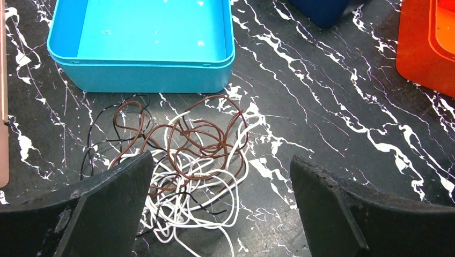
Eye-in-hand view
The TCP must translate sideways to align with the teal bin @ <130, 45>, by 12cm left.
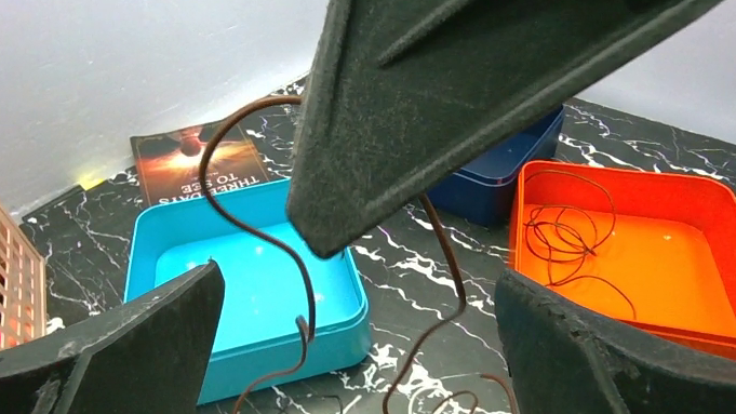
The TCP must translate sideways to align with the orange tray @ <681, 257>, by 30cm right.
